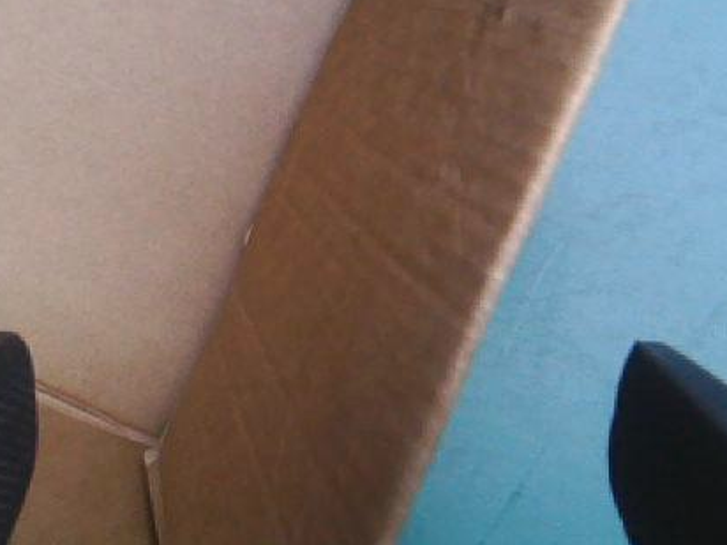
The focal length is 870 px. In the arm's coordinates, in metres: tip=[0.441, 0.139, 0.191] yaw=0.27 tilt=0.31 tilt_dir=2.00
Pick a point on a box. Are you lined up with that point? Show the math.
Box: at (288, 443)
Where the gripper would land: (329, 360)
Offset right in the picture ≈ -0.007 m
Offset up in the picture ≈ -0.017 m
Picture right, in the arm's axes = (cos(yaw), sin(yaw)) = (cos(0.27), sin(0.27)) = (0.964, 0.267)
Picture up, in the arm's axes = (-sin(yaw), cos(yaw)) = (-0.267, 0.964)
Move = offset right × picture right + offset up × picture up = -0.007 × (0.964, 0.267) + (-0.017) × (-0.267, 0.964) = (-0.002, -0.018) m
New position = tip + move = (0.441, 0.139) + (-0.002, -0.018) = (0.439, 0.121) m
Length of the move = √((-0.002)² + (-0.018)²) = 0.018 m
Lined up (within 0.02 m)? 0.018 < 0.02, so yes
